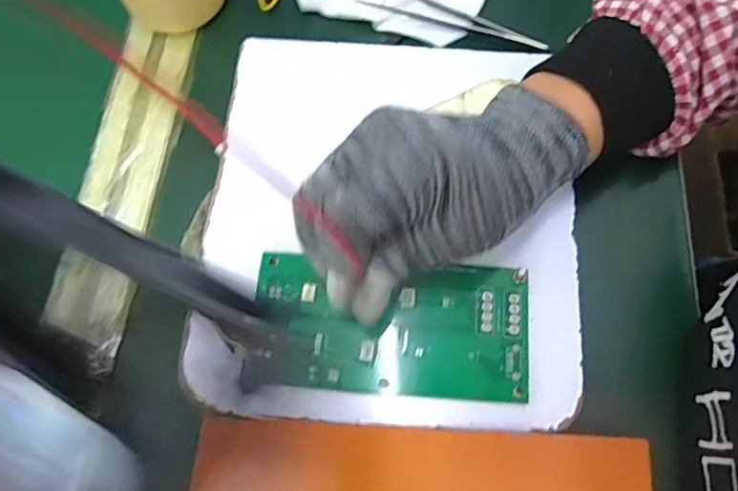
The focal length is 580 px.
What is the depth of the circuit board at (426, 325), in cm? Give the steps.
Endpoints: (258, 294), (528, 313)
True span ≈ 13.2 cm
Apparent span = √((528 − 258)² + (313 − 294)²) = 271 px
Distance from the camera = focal length × true span / apparent span = 580 × 13.2 / 271 = 28.3 cm
